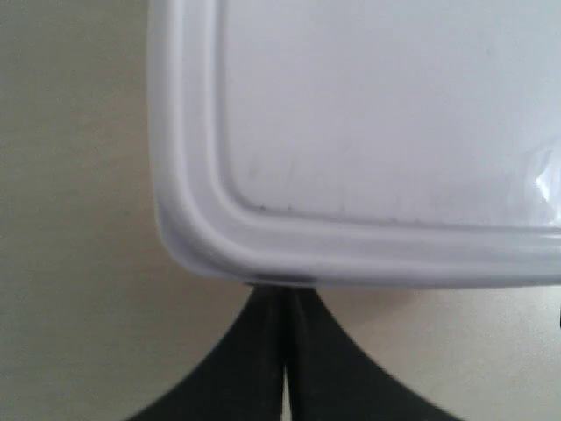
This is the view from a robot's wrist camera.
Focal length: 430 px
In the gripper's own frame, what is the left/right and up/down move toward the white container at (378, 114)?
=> 0.039 m to the right / 0.039 m up
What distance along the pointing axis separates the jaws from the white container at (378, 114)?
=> 0.078 m
